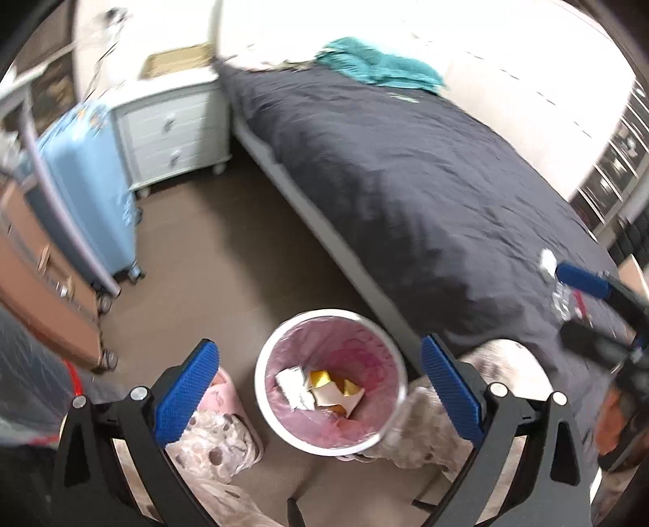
Point [259, 440] is how far from the camera? I need it in m.
0.485
Which has the lower depth value, point [435, 118] or point [405, 146]?
point [405, 146]
Is point [269, 302] or is point [473, 417] the farther one from the camera?
point [269, 302]
Is the distance from the camera to point [402, 104] smaller than the distance from the camera to point [343, 356]?
no
Work out how far point [343, 356] is from point [435, 118]. I need it in m.
0.923
